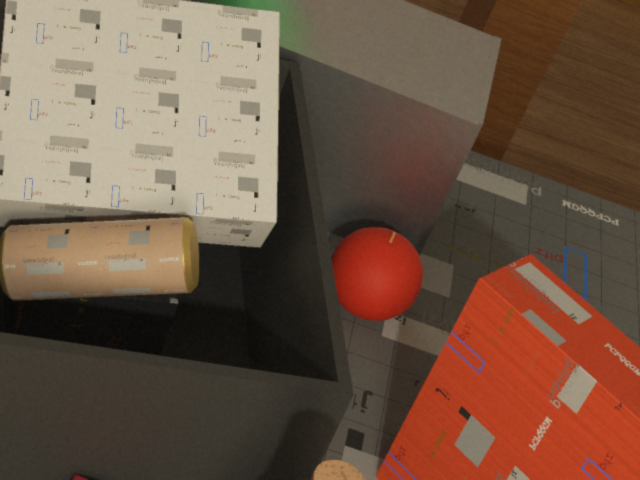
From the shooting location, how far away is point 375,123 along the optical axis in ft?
4.006

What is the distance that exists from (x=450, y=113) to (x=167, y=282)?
0.352 m

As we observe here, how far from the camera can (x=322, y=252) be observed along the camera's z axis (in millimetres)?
995

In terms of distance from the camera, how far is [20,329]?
103.1 cm

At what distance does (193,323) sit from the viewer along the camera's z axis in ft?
3.755

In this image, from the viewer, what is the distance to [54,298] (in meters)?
0.980

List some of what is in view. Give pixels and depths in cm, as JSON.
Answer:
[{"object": "can", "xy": [99, 259], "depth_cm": 95.6}]

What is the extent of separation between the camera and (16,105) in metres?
1.010

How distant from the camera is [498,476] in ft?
3.255

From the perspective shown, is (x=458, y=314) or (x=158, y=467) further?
(x=458, y=314)

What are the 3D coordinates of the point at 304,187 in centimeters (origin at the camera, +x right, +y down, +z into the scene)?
(-1.2, -4.0, 105.9)

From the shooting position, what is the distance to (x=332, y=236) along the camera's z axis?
4.252ft

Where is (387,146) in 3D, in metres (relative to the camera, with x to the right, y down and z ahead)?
(0.060, -0.083, 1.232)

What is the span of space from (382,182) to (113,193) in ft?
1.060

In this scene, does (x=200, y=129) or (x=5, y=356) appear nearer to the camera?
(x=5, y=356)

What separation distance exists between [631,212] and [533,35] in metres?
0.946

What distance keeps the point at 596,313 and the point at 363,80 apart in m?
0.338

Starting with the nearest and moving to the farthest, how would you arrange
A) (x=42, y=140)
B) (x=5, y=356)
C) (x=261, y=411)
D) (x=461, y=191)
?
(x=5, y=356), (x=261, y=411), (x=42, y=140), (x=461, y=191)
